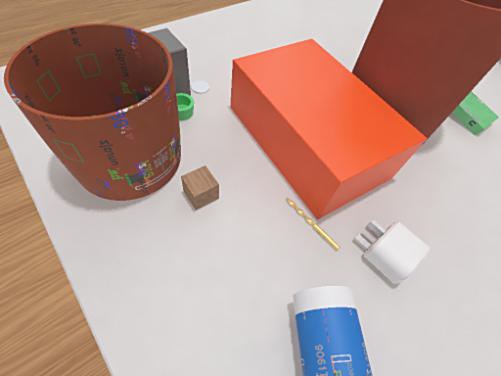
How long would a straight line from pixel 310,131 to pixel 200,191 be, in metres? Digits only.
0.118
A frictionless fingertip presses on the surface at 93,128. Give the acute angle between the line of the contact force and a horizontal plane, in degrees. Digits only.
0
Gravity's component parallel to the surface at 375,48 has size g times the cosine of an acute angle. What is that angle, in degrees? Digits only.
0
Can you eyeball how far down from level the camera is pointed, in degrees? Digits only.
56
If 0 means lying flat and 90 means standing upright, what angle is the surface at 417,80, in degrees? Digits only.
90
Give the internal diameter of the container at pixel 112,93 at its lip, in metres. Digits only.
0.114
